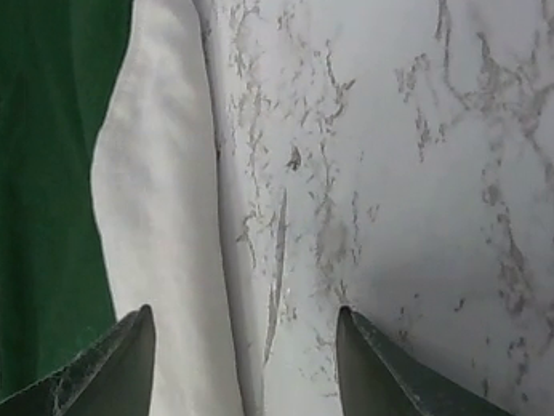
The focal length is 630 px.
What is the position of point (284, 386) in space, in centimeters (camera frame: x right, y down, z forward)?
(0.2, 5.1, 17.6)

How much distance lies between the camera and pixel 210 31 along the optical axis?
0.192m

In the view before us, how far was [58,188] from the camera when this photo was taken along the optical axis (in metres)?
0.281

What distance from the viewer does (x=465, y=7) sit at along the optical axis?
12.3 centimetres

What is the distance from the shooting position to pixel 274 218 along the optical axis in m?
0.174

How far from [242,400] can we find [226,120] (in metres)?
0.087

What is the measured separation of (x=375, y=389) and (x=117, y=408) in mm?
44

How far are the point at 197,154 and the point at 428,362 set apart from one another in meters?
0.096

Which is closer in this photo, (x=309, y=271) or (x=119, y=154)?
(x=309, y=271)

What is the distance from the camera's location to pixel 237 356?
0.194 meters

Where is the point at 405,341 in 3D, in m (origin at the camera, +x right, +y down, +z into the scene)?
(0.029, 0.030, 0.140)

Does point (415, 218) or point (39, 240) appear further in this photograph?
point (39, 240)

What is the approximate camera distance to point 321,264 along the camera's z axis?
160mm

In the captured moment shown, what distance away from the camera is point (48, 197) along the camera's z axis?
29.3 centimetres

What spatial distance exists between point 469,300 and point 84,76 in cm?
15.0

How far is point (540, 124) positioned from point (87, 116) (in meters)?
0.151

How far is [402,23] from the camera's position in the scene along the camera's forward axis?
135 mm

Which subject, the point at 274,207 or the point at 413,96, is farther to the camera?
the point at 274,207

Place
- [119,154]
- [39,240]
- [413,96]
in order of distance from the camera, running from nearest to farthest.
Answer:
1. [413,96]
2. [119,154]
3. [39,240]

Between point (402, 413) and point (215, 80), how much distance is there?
13.0cm

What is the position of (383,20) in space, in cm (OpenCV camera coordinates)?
(2.3, -4.1, 13.9)

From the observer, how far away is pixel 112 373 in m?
0.103

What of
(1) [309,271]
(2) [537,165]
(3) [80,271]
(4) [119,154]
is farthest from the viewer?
(3) [80,271]
